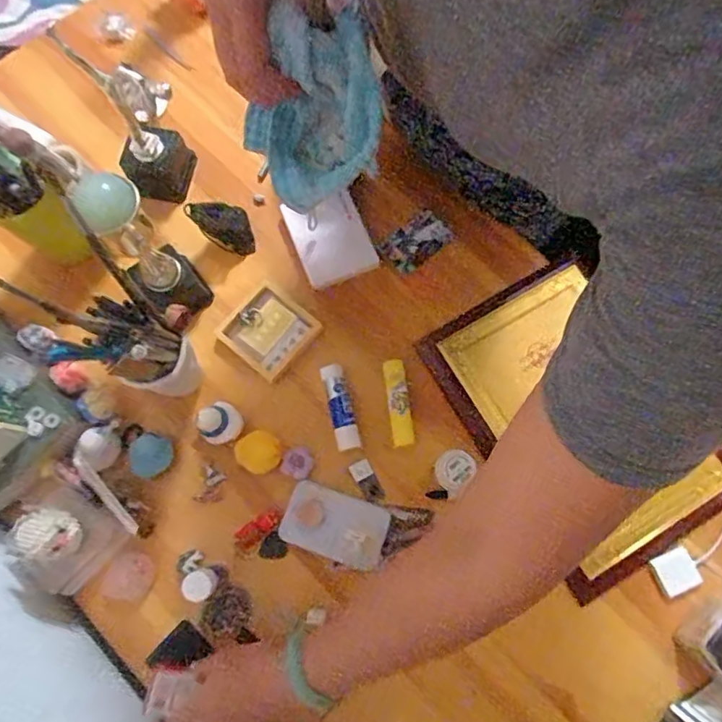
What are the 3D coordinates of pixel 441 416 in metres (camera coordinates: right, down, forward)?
(0.091, 0.063, 0.614)

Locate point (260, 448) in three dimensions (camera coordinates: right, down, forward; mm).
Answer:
(-108, 95, 587)

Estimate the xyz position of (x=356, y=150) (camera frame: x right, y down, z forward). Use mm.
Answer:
(-3, -141, 368)

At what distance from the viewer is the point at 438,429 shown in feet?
1.999

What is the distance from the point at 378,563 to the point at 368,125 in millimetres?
420

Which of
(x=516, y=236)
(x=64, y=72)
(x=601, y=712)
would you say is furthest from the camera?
(x=64, y=72)

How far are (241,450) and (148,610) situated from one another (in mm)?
187

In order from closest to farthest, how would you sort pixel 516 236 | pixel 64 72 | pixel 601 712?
pixel 601 712 → pixel 516 236 → pixel 64 72

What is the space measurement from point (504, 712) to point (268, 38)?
640mm

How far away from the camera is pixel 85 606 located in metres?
0.559

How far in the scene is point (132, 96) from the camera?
557mm

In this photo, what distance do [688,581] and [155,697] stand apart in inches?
21.42

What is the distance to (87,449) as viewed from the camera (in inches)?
22.11

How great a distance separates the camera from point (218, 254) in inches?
25.94

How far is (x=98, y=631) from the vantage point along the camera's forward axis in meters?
0.561

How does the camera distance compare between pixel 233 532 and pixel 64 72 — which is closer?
pixel 233 532

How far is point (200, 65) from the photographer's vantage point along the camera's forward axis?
736 millimetres

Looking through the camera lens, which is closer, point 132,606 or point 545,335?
point 132,606

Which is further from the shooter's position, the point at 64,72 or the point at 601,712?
the point at 64,72

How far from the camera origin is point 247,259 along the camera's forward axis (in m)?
0.660

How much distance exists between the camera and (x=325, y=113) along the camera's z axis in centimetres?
38.2

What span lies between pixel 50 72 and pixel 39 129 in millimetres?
78

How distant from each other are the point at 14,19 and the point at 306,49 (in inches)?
39.42
